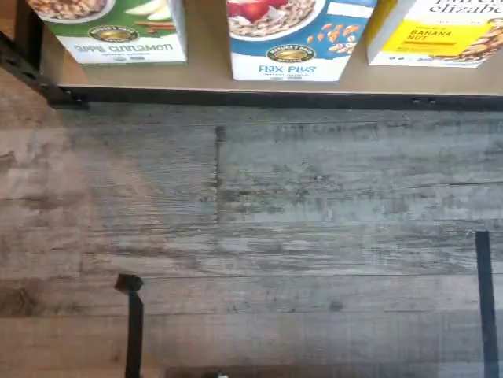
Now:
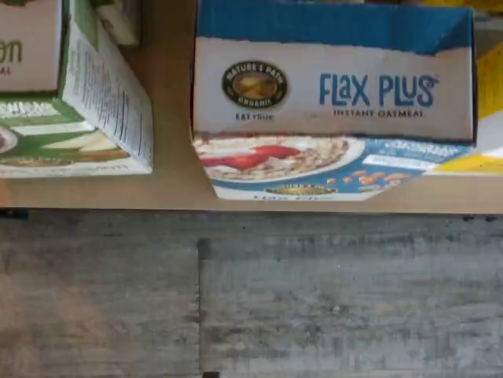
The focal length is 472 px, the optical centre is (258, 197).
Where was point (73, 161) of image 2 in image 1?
[139, 33]
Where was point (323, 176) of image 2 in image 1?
[304, 32]
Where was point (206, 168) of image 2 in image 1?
[230, 20]
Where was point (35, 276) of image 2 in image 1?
[95, 152]
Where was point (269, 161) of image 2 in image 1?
[269, 12]
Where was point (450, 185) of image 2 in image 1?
[399, 72]
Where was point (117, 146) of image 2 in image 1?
[171, 15]
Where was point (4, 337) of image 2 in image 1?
[71, 197]
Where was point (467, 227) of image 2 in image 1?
[418, 118]
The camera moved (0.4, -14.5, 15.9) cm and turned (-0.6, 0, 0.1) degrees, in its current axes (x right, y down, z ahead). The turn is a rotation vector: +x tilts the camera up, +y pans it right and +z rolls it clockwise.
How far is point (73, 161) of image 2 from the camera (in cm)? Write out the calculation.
Same point in image 1: (139, 33)
Lens distortion: small
Without the rotation = (139, 33) rotated by (0.6, 0, -0.1) degrees = (138, 28)
Disparity in y = 28 - 161 = -133 px
Pixels from centre = 28 - 197 = -169 px
Depth = (focal length * move down - pixels from centre * move ahead) / disparity = (472 * (-14.5) - (-169) * 15.9) / (-133) = (-6844 - (-2687.1)) / (-133) = -4156.9 / (-133) = 31.3 cm
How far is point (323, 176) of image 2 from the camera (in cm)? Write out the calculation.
Same point in image 1: (304, 32)
Lens distortion: small
Without the rotation = (304, 32) rotated by (0.6, 0, -0.1) degrees = (304, 26)
Disparity in y = 26 - 176 = -150 px
Pixels from centre = 26 - 197 = -171 px
Depth = (focal length * move down - pixels from centre * move ahead) / disparity = (472 * (-14.5) - (-171) * 15.9) / (-150) = (-6844 - (-2718.9)) / (-150) = -4125.1 / (-150) = 27.5 cm
